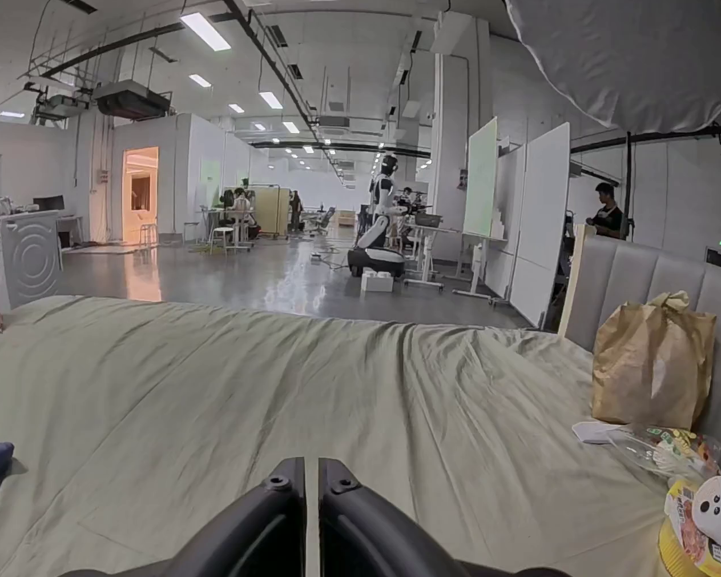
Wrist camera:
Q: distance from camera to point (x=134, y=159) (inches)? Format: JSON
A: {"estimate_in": 229.1}
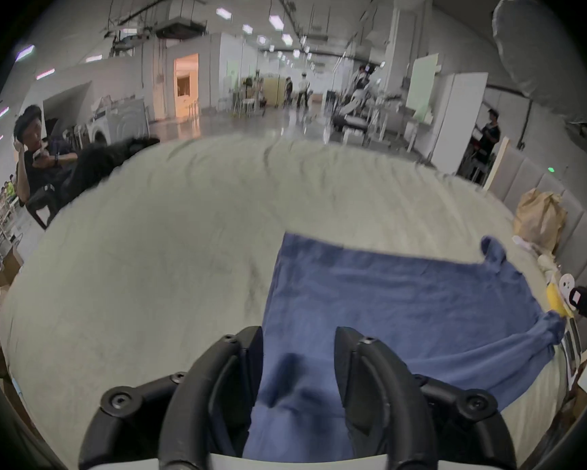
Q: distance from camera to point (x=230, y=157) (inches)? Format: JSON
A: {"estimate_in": 23.6}
